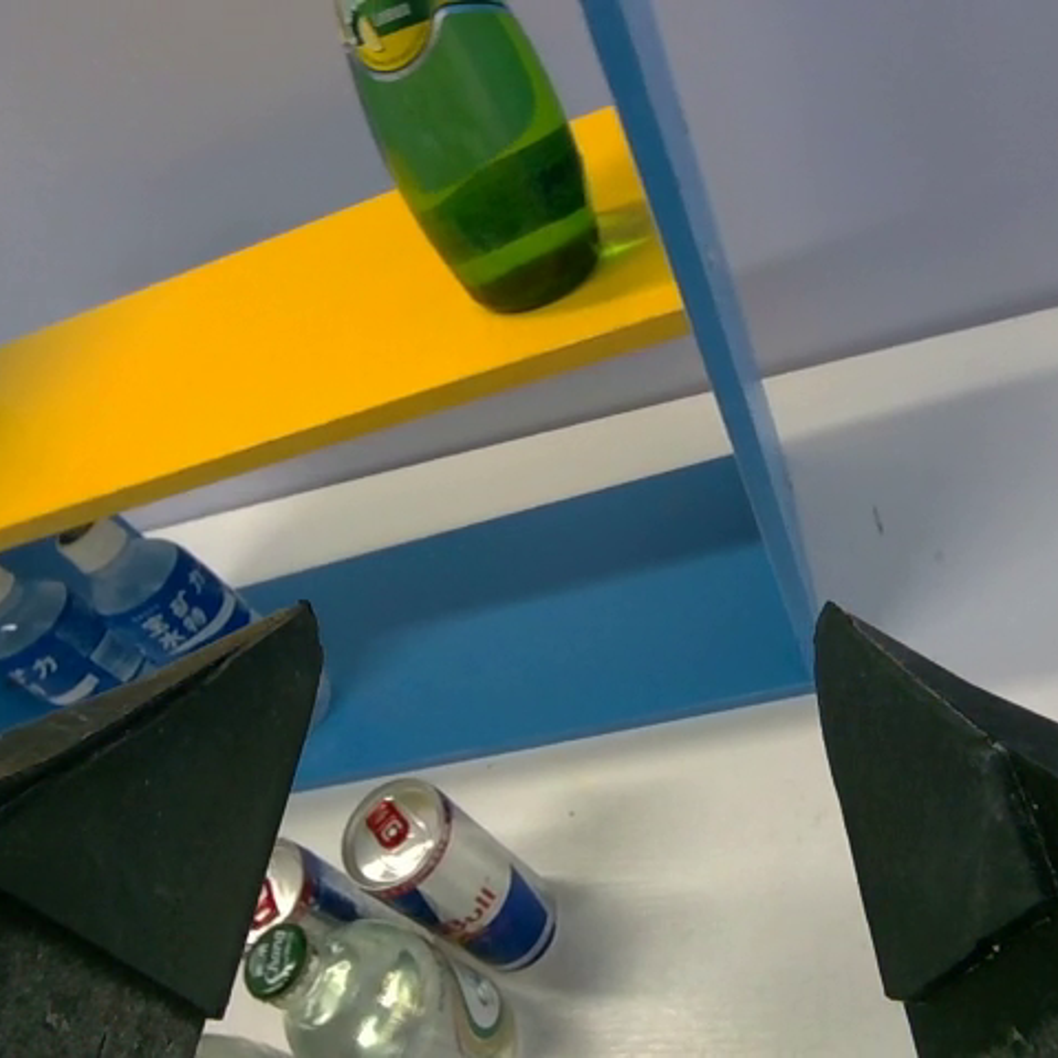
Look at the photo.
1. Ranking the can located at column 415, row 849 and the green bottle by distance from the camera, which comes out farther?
can
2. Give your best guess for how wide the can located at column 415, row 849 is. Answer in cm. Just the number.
4.7
